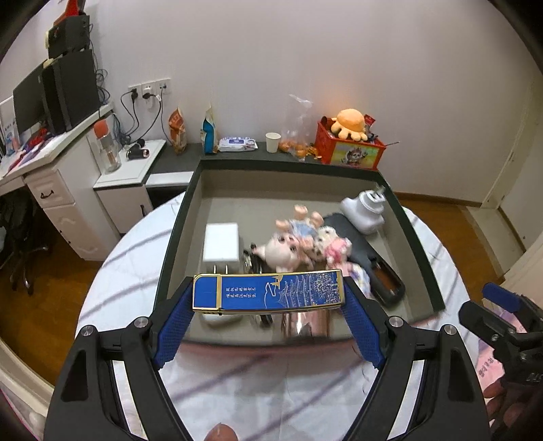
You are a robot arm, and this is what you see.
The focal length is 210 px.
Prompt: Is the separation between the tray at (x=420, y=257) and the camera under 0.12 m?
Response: No.

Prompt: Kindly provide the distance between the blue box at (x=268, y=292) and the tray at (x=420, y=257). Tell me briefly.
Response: Straight line: 0.211 m.

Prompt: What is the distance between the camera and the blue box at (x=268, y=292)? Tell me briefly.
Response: Maybe 0.096 m.

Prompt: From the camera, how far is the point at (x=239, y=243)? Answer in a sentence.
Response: It's about 0.236 m away.

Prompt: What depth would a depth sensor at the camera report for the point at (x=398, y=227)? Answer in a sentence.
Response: It's about 0.248 m away.

